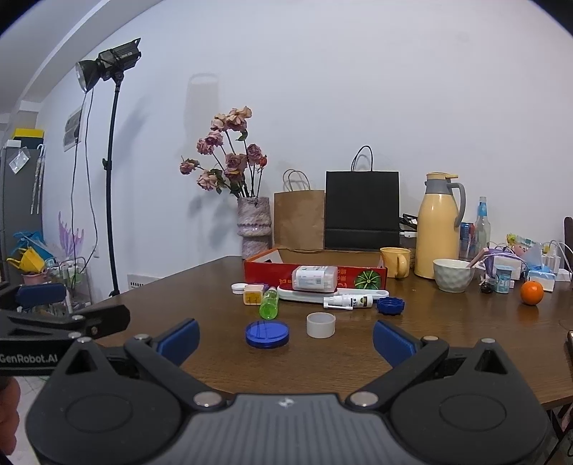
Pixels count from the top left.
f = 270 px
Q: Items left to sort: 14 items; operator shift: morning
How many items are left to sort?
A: There are 14 items left to sort.
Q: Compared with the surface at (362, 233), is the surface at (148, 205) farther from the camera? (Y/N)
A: Y
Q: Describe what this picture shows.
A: A black gripper reaches toward a brown table holding a vase of flowers, bags, a yellow jug, a red box and various small items, with a lamp on a stand to the left.
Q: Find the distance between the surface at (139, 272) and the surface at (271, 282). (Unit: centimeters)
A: ~112.2 centimetres
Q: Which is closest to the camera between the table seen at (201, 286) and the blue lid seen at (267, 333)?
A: the blue lid
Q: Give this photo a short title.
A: Cluttered table in a white room
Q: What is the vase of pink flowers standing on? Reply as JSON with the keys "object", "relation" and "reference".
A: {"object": "vase of pink flowers", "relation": "on", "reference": "table"}
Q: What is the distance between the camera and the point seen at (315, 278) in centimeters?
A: ~50.6 centimetres
